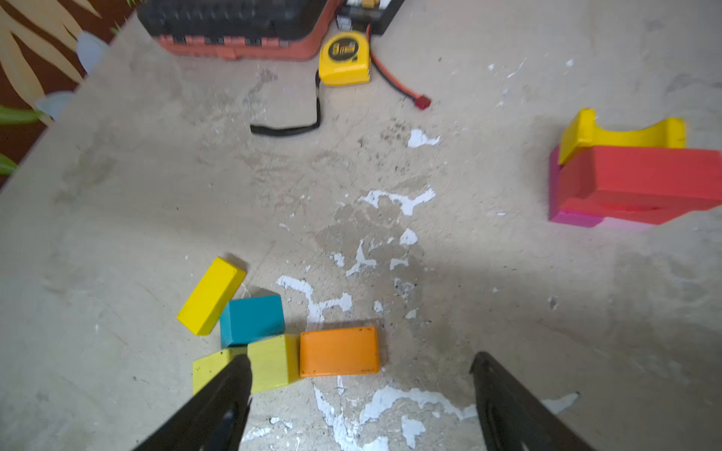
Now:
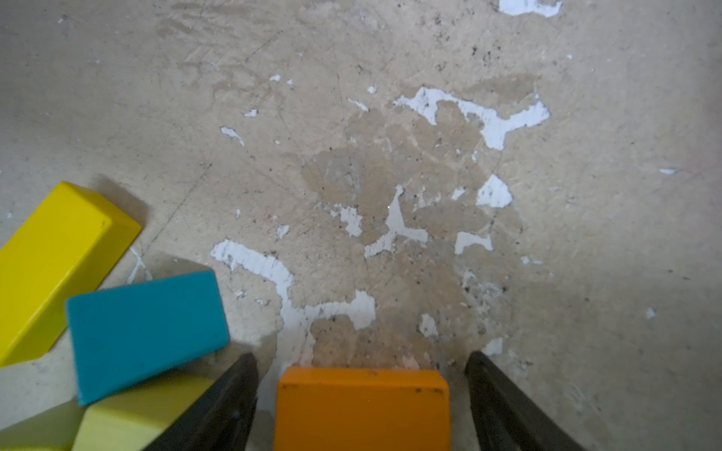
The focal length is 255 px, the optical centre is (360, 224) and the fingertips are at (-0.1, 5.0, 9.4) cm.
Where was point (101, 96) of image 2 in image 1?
[227, 216]
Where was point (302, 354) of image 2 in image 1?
[318, 325]
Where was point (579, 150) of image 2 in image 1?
[452, 209]
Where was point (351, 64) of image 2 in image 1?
[337, 185]
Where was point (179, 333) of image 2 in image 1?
[264, 316]
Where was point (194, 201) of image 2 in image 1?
[268, 259]
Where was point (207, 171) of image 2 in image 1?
[273, 245]
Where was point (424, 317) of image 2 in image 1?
[375, 302]
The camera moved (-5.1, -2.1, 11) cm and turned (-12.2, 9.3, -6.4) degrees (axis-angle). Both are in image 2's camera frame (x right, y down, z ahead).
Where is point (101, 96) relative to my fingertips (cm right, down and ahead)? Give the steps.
Match in image 1: (227, 216)
Lens distortion: small
Corrected for the turn = (227, 216) rotated by (12.2, -9.3, 6.4) degrees = (167, 137)
Disparity in x = 167 - 101 = 66 px
Pixels from centre = 167 - 360 = -193 px
Depth = (focal length · move right - pixels from centre · move ahead) / disparity = (255 · (-5.1) - (-193) · 11) / 66 = (-1300.5 - (-2123)) / 66 = 822.5 / 66 = 12.5 cm
Right of the camera ≈ -12.8 cm
Down from the camera ≈ -5.9 cm
Offset = (right, down, depth) - fingertips = (-12.8, -5.9, 12.5) - (-0.1, 5.0, 9.4) = (-12.7, -10.9, 3.1) cm
Between the fingers? no
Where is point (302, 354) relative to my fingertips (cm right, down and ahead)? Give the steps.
Match in image 1: (318, 325)
Lens distortion: small
Corrected for the turn = (318, 325) rotated by (12.2, -9.3, 6.4) degrees = (270, 262)
Disparity in y = 262 - 354 = -92 px
Pixels from centre = 262 - 224 = 38 px
Depth = (focal length · move down - pixels from centre · move ahead) / disparity = (255 · (-2.1) - 38 · 11) / (-92) = (-535.5 - 418) / (-92) = -953.5 / (-92) = 10.4 cm
Right of the camera ≈ -2.4 cm
Down from the camera ≈ 5.0 cm
Offset = (right, down, depth) - fingertips = (-2.4, 5.0, 10.4) - (-0.1, 5.0, 9.4) = (-2.3, 0.0, 1.0) cm
Between the fingers? maybe
